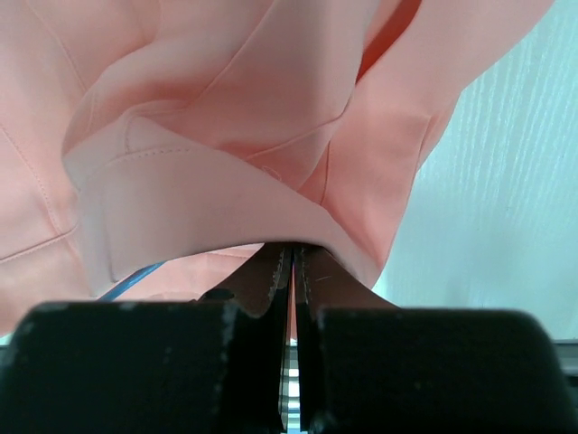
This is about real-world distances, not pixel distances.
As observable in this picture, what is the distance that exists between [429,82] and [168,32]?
0.399 ft

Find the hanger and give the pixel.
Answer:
(136, 278)

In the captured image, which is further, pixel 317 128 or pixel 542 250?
pixel 542 250

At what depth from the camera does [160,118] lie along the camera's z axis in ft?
0.509

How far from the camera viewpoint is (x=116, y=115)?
15.7 cm

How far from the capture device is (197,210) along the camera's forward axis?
0.435 feet

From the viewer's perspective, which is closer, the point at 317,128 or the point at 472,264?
the point at 317,128

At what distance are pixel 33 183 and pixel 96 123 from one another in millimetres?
69

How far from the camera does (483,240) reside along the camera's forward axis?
229 mm

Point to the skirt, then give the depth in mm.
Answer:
[226, 136], 159 mm

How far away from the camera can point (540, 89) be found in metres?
0.172

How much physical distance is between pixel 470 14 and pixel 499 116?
2.61 inches

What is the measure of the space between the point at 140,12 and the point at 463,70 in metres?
0.150

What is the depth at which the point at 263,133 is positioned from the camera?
159 millimetres

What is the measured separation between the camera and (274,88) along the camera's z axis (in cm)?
15.1

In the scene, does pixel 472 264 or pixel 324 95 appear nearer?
pixel 324 95

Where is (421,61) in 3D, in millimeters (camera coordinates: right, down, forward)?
(61, -63, 150)

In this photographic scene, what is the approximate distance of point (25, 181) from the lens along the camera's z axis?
0.609 ft

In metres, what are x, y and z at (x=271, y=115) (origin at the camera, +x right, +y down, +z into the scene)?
(-0.008, -0.039, 0.156)
